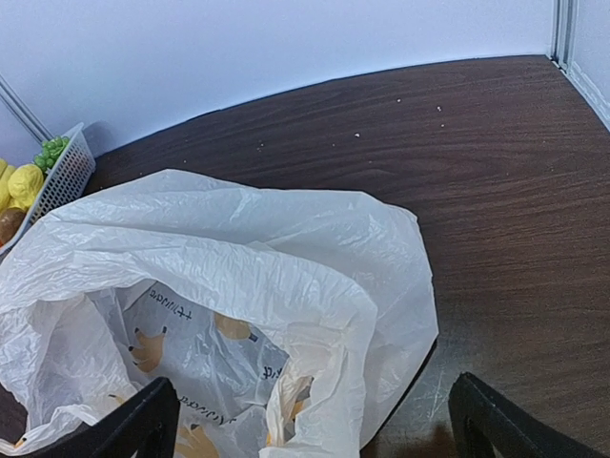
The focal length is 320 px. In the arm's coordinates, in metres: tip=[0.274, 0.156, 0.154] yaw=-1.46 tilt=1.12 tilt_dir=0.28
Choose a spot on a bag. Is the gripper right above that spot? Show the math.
Bag: at (238, 258)
Where the gripper would land: (359, 415)
Gap right in the image ≈ -0.051 m
Gap up in the image ≈ 0.079 m
Image right, in the arm's axes = (cos(yaw), sin(yaw)) = (cos(-1.46), sin(-1.46)) = (0.111, -0.994)
Image up, in the arm's axes = (-sin(yaw), cos(yaw)) = (0.994, 0.111)
Move = gap right · image right + gap up · image up = -0.051 · (0.111, -0.994) + 0.079 · (0.994, 0.111) = (0.073, 0.059) m
New position = tip + move = (0.274, 0.156) + (0.073, 0.059) = (0.347, 0.215) m
Distance to move = √(0.073² + 0.059²) = 0.094 m
Lined up (within 0.02 m)? 0.094 ≥ 0.02, so no
